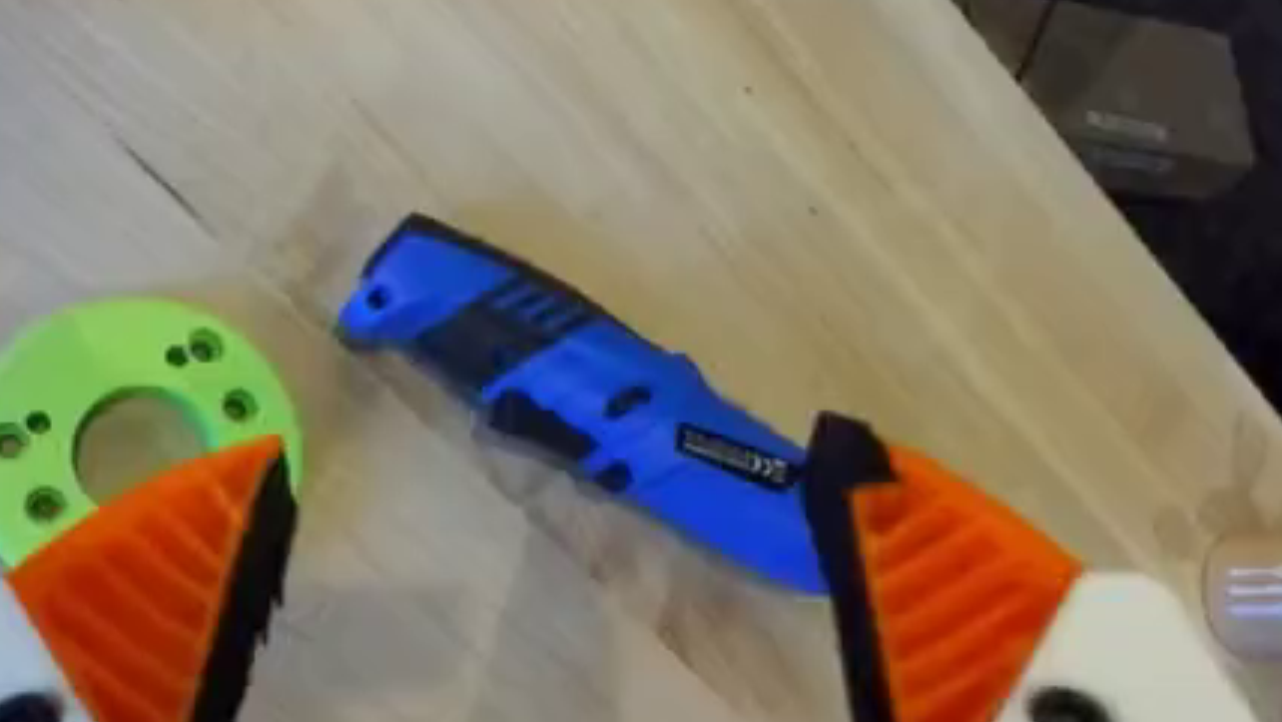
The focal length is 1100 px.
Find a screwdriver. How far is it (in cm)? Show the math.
Pixel: (582, 411)
Opposite edges: (569, 472), (648, 342)
Size in the image = √((648 − 569)² + (472 − 342)²) = 152 px
Actual size ≈ 4.8 cm
Distance from the camera = focal length × actual size ÷ size in the image = 1100 × 4.8 ÷ 152 = 34.7 cm
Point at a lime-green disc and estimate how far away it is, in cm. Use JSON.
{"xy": [133, 426], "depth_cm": 30.9}
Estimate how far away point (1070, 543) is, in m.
0.478
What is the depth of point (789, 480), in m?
0.353
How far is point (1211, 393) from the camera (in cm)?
53.9
